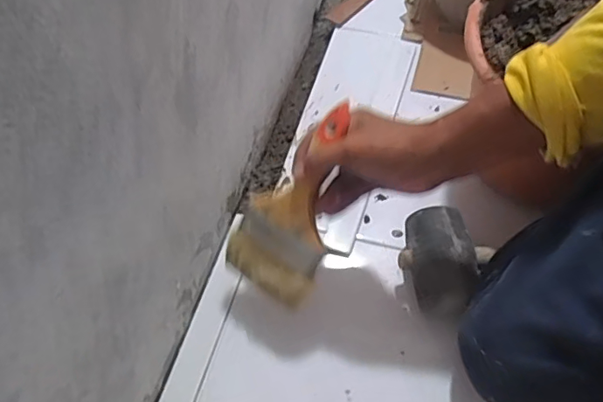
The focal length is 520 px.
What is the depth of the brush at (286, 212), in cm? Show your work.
Opposite edges: (347, 102), (255, 286)
True size parallel to the image plane ≈ 20.9 cm
Size in pixels = √((347 - 255)² + (286 - 102)²) = 206 px
Distance = focal length × true size / size in pixels = 520 × 20.9 / 206 = 52.8 cm
